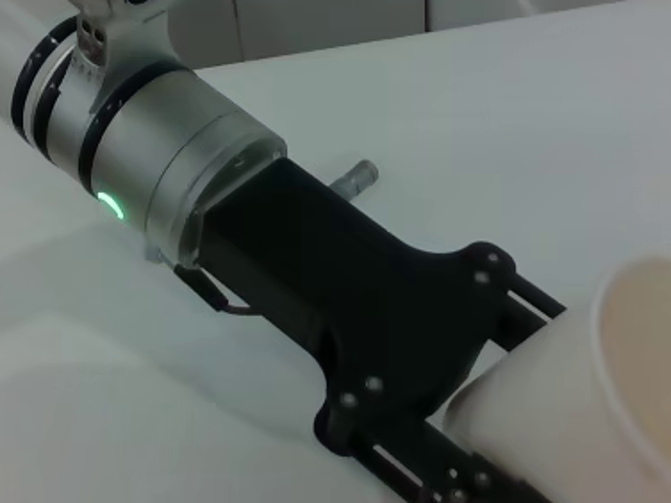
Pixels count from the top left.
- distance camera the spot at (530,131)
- 63.1 cm
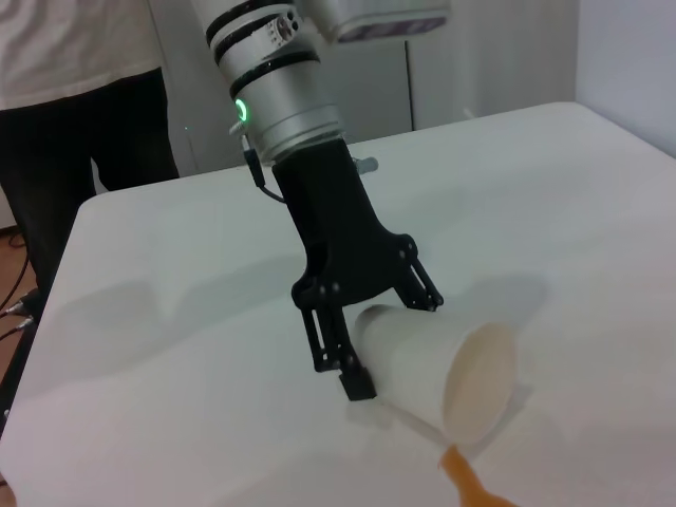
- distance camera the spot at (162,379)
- 45.0 cm
